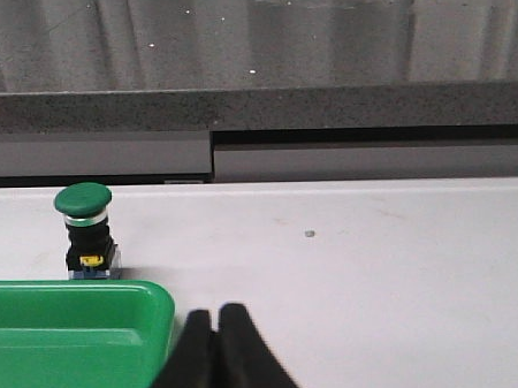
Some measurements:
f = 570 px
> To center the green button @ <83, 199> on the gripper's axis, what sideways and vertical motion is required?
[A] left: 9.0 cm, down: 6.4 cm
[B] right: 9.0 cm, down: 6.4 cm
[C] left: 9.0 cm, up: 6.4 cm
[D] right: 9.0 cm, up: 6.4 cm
A
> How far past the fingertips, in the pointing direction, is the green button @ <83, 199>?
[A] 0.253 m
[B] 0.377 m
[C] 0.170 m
A
